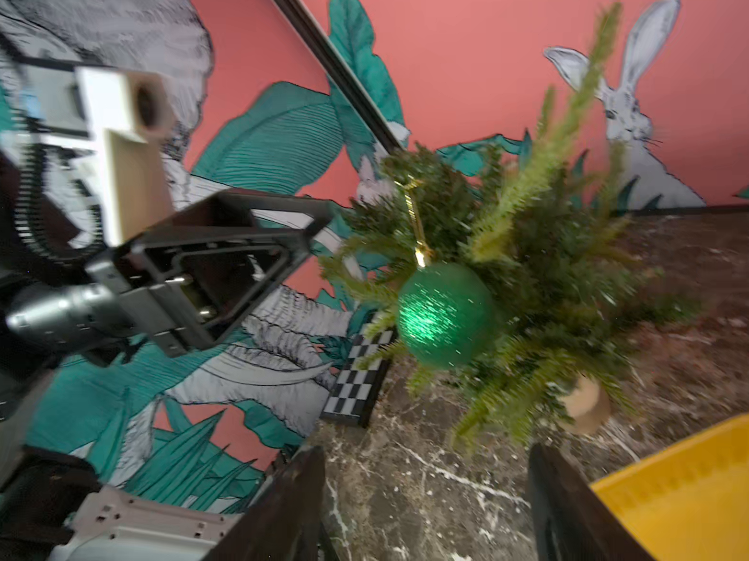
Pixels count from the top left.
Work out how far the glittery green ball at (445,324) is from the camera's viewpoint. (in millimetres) 170
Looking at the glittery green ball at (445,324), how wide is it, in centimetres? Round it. 5
